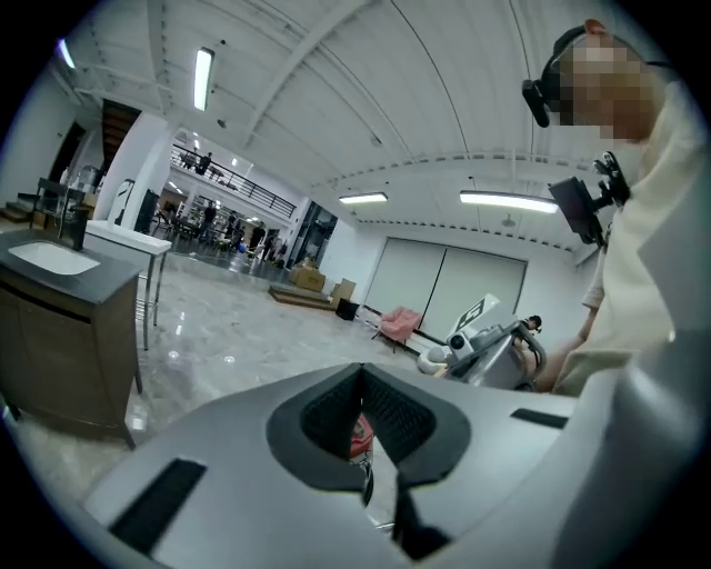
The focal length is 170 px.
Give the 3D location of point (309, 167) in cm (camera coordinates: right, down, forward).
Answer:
(-99.7, -234.9, 293.6)

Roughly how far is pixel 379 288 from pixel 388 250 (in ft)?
3.622

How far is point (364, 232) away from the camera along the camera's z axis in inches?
202.90

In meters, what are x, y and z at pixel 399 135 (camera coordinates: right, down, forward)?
(0.496, -1.818, 1.634)

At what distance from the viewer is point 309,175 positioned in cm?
322.5

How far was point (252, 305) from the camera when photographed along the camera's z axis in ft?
8.825

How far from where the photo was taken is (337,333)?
304.0 cm

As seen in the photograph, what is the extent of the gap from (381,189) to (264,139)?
237.8 centimetres

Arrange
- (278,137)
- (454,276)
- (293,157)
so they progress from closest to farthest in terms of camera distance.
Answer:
1. (278,137)
2. (293,157)
3. (454,276)

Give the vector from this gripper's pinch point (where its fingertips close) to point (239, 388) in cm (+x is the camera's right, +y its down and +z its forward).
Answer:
(-89.1, 72.7, 86.1)

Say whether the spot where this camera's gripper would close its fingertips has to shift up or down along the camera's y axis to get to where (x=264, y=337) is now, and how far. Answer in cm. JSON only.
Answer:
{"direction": "down", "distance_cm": 61.3}

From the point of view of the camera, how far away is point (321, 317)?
373.3 cm

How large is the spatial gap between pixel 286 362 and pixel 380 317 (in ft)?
8.822

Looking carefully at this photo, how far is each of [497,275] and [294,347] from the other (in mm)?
3855

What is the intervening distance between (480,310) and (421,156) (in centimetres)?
249.0

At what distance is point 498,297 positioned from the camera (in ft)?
9.099

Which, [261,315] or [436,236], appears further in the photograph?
[436,236]

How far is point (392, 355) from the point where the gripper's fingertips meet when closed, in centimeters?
319.5

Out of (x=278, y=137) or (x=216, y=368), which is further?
(x=278, y=137)

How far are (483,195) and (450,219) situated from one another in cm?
164.3

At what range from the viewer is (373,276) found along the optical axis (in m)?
4.746

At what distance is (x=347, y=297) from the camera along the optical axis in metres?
4.818

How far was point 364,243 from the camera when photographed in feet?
16.582

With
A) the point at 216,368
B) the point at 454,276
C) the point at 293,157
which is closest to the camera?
the point at 216,368

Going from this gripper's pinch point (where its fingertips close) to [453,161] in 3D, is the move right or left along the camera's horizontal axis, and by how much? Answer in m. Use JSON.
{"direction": "right", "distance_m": 1.187}

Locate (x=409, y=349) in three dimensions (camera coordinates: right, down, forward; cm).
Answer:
(110.8, 145.4, 346.4)
